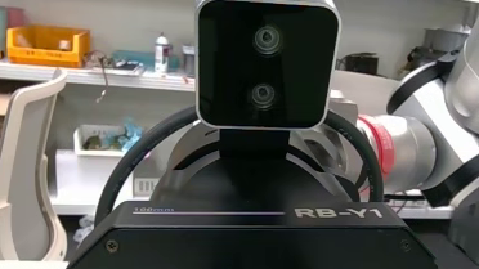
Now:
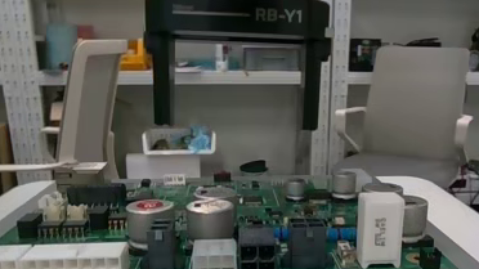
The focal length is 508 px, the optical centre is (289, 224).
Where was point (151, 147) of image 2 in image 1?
[82, 145]
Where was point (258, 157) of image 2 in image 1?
hidden
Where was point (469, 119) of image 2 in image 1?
hidden
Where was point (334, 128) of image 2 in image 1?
hidden
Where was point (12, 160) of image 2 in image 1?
out of view
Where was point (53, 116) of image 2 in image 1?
out of view
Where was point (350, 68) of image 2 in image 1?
hidden
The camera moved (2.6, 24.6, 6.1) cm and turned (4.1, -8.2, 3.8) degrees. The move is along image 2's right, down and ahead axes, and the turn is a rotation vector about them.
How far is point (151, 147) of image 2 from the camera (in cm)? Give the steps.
In image 1: (82, 145)
Lens distortion: small
Corrected for the turn = (82, 145) rotated by (-4.1, 8.2, -3.8) degrees = (161, 195)
Shift in y = 195 - 147 = 48 px
Pixels from centre = 195 - 224 = -29 px
Depth = (focal length * move down - pixels from centre * move ahead) / shift = (508 * 24.6 - (-29) * 6.1) / 48 = (12496.8 - (-176.9)) / 48 = 12673.7 / 48 = 264.0 cm
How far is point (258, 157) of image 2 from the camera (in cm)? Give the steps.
In image 1: hidden, so can't triangulate
Depth: about 293.7 cm
